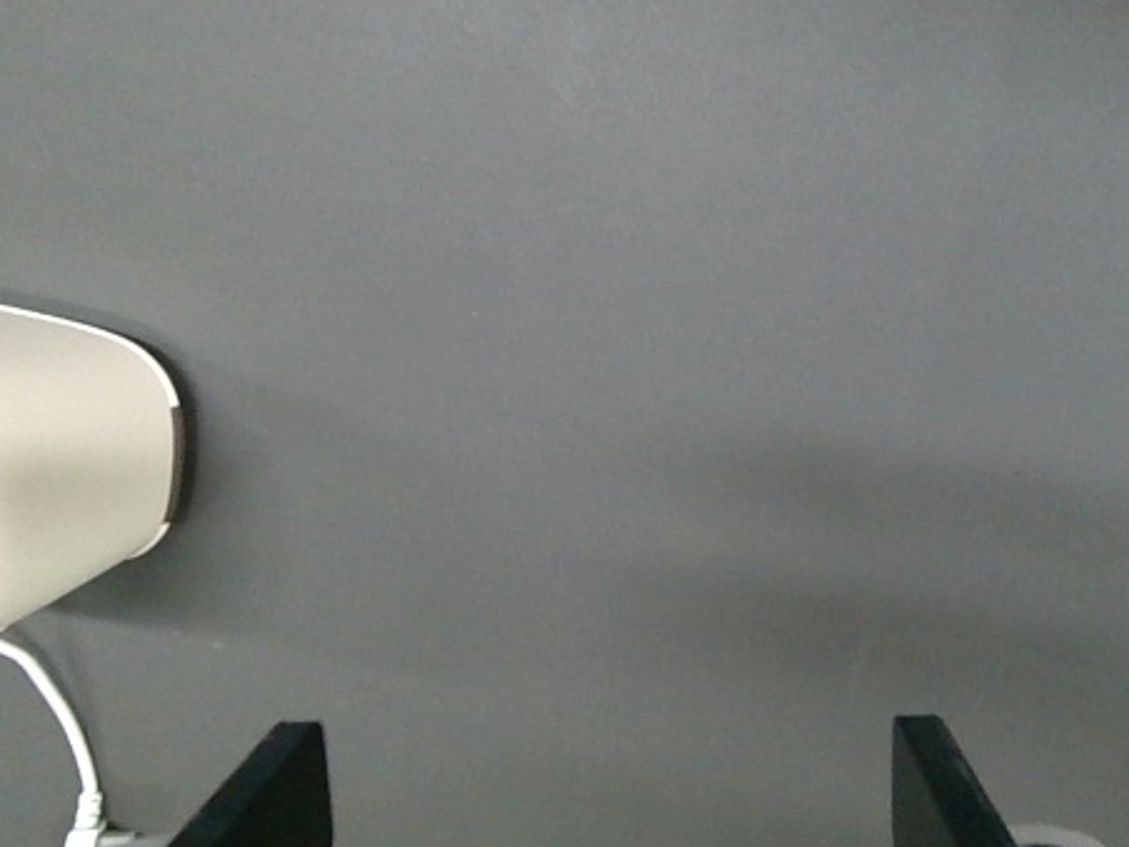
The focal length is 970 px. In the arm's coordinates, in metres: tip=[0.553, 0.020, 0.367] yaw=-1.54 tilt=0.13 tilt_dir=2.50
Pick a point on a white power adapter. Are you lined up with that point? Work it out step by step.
White power adapter: pixel (26, 430)
Where the gripper would land: (710, 401)
Error right in the image ≈ -0.299 m
Error up in the image ≈ 0.010 m (measured in the arm's xy plane; from this camera angle, the point appears below the landing spot)
Image right, in the arm's axes = (cos(yaw), sin(yaw)) = (cos(-1.54), sin(-1.54)) = (0.031, -1.000)
Image up, in the arm's axes = (-sin(yaw), cos(yaw)) = (1.000, 0.031)
Move = error right × image right + error up × image up = -0.299 × (0.031, -1.000) + 0.010 × (1.000, 0.031) = (0.001, 0.299) m
New position = tip + move = (0.553, 0.020) + (0.001, 0.299) = (0.554, 0.319) m
Length of the move = √(0.001² + 0.299²) = 0.299 m
Lined up (within 0.02 m)? 0.299 ≥ 0.02, so no
